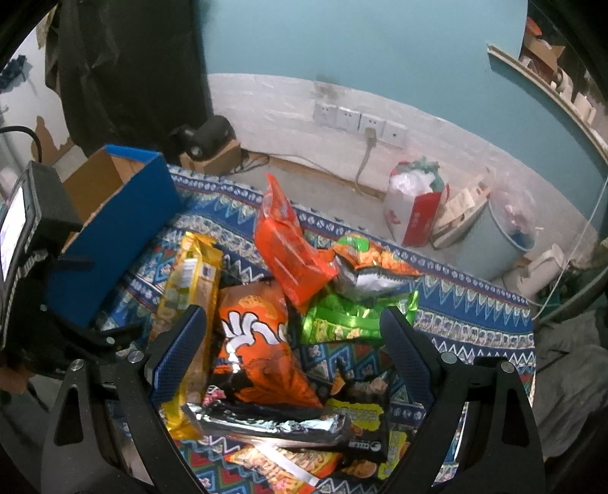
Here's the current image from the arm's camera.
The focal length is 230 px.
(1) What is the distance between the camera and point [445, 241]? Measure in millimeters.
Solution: 722 millimeters
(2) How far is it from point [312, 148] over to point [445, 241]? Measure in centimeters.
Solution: 62.3 centimeters
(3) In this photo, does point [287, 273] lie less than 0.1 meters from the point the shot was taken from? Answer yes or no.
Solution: no
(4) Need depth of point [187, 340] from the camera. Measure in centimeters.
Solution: 8.6 centimeters
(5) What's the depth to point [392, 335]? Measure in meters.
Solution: 0.093 meters
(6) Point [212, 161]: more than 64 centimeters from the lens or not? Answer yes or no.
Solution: yes
